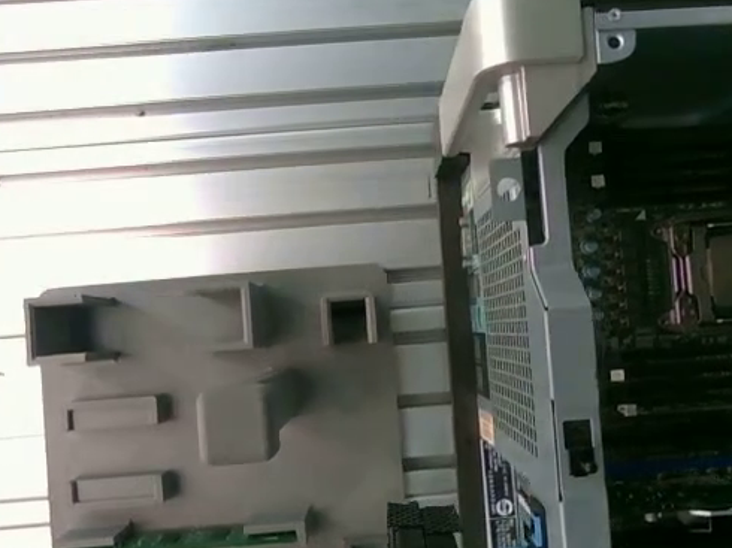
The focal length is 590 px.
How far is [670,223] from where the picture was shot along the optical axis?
0.358 m

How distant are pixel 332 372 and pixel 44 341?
16.6 cm

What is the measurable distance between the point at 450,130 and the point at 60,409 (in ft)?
0.930

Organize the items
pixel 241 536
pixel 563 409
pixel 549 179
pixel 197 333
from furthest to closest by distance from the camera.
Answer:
pixel 197 333, pixel 241 536, pixel 549 179, pixel 563 409

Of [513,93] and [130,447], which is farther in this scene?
[130,447]

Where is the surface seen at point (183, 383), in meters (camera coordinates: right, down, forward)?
(-0.112, 0.067, 0.364)

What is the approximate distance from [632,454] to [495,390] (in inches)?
4.52

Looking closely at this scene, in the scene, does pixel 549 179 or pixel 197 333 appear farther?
pixel 197 333

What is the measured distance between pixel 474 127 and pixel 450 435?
189mm

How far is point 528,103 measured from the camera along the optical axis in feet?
0.709

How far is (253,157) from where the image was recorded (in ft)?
1.262

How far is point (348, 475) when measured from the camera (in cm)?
35.9

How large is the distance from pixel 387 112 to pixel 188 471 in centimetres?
25.7

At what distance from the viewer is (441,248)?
37.6 cm

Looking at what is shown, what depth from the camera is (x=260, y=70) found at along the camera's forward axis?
389mm

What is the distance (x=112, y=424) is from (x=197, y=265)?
4.30 inches

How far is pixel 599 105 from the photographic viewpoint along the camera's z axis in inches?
12.67

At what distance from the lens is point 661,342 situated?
1.157 ft

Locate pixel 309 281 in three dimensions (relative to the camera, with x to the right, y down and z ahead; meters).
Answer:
(-0.035, 0.005, 0.370)

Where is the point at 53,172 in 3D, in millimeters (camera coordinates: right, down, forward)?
(-200, -65, 386)

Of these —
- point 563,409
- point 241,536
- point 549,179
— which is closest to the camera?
point 563,409

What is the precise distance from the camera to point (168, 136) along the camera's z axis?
387mm

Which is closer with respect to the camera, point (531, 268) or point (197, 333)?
point (531, 268)
